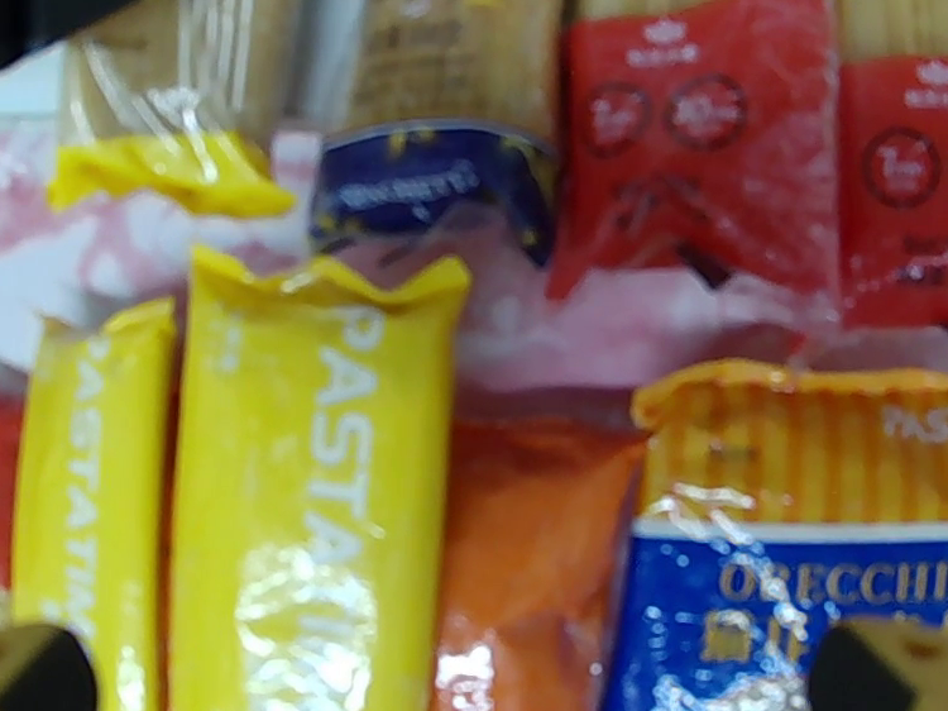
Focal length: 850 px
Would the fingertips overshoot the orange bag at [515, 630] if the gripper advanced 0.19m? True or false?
True.
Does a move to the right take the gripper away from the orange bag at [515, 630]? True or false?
False.
